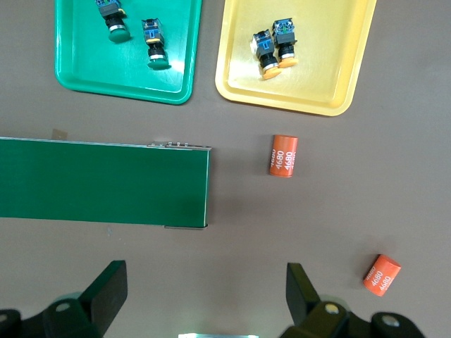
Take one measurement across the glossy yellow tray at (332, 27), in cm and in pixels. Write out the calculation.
True span ≈ 27.0 cm
Edges: (220, 41), (362, 59)
Span in the image = √((362 - 220)² + (59 - 41)²) = 143 px
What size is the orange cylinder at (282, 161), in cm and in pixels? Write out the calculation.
True span ≈ 8.1 cm
Edges: (280, 176), (286, 135)
Span in the image = √((286 - 280)² + (176 - 135)²) = 41 px
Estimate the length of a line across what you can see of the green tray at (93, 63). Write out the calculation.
True span ≈ 25.4 cm
Edges: (55, 52), (195, 52)
Span in the image = 195 - 55 = 140 px
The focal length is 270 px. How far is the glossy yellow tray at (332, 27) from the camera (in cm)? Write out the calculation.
Distance = focal length · true span / span in the image = 270 · 27.0 / 143 = 51.0 cm
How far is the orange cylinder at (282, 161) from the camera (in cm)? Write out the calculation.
Distance = focal length · true span / span in the image = 270 · 8.1 / 41 = 53.3 cm
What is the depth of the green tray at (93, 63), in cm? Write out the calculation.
Distance = focal length · true span / span in the image = 270 · 25.4 / 140 = 49.0 cm
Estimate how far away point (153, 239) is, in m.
0.605
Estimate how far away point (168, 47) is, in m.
0.516
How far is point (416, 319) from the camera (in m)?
0.674
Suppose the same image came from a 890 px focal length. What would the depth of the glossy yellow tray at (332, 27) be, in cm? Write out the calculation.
Distance = focal length · true span / span in the image = 890 · 27.0 / 143 = 168.0 cm
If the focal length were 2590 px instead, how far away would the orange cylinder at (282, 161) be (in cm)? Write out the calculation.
Distance = focal length · true span / span in the image = 2590 · 8.1 / 41 = 511.7 cm
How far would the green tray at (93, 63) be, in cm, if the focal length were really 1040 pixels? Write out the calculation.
Distance = focal length · true span / span in the image = 1040 · 25.4 / 140 = 188.7 cm
